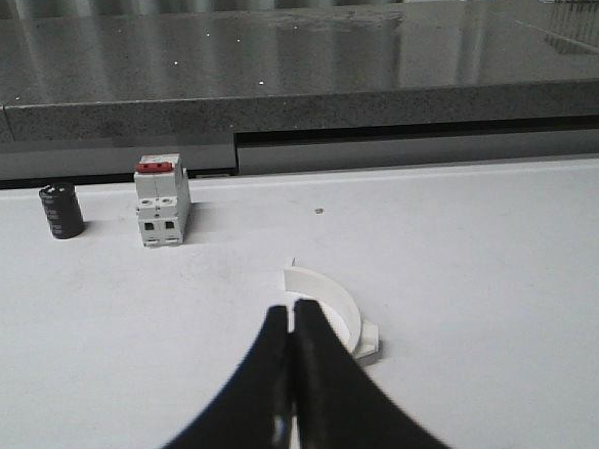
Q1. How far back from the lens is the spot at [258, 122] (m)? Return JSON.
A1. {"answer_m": 0.569}

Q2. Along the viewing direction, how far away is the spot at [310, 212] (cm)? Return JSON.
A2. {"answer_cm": 53.6}

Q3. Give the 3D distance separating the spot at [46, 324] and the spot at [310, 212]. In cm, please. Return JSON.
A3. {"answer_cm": 26.8}

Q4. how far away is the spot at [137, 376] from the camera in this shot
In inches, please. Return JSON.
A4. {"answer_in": 13.7}

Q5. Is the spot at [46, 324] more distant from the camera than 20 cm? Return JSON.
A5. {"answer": true}

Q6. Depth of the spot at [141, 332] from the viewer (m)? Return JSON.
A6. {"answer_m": 0.384}

